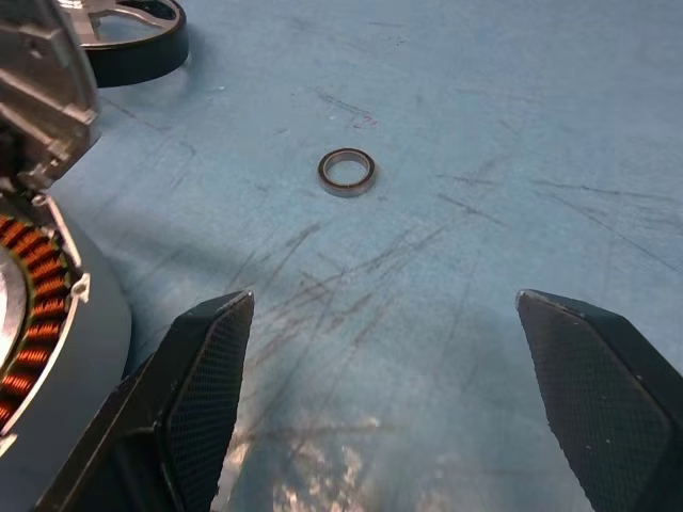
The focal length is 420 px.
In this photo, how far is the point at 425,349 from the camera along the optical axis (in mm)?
120

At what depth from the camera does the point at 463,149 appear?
0.161 m

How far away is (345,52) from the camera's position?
197 mm

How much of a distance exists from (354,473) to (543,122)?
0.482 ft

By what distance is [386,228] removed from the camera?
0.143m

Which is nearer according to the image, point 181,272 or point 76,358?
point 76,358

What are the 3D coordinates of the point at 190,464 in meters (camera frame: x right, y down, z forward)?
(-0.023, 0.033, 0.066)

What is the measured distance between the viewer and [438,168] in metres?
0.157

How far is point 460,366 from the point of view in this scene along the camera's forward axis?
0.385ft

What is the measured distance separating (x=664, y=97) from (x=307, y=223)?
15.5 cm

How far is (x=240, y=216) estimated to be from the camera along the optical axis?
0.148 m

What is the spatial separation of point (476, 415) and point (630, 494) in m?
0.048

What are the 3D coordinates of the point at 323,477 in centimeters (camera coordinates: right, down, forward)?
(-0.3, 5.5, 10.4)

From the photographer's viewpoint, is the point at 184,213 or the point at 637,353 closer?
the point at 637,353

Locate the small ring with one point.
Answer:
[346, 171]

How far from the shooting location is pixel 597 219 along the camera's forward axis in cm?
14.2

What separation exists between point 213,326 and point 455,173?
0.364ft

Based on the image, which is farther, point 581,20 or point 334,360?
point 581,20
